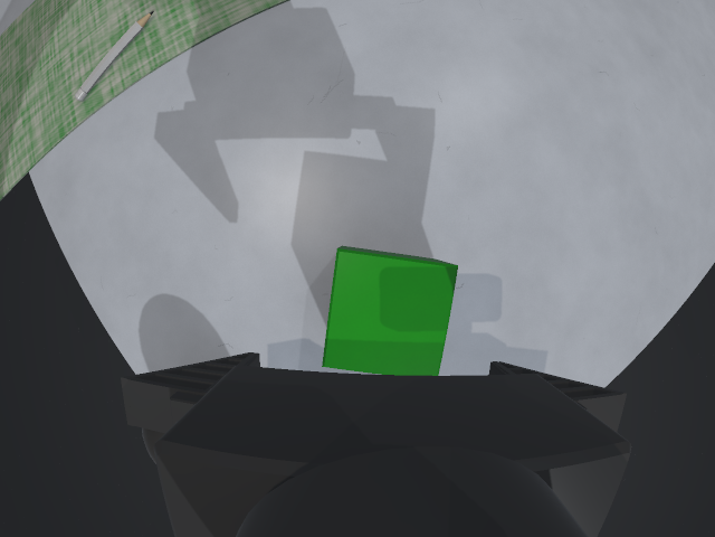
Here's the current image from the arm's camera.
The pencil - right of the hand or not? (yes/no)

no

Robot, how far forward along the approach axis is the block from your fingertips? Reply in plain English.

The block: 13 mm.

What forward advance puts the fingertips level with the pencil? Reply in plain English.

Close to 55 mm.

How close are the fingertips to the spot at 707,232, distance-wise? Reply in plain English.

It's 321 mm.

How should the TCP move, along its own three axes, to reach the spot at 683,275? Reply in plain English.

The spot at 683,275 is 266 mm right, 36 mm up and 70 mm forward.

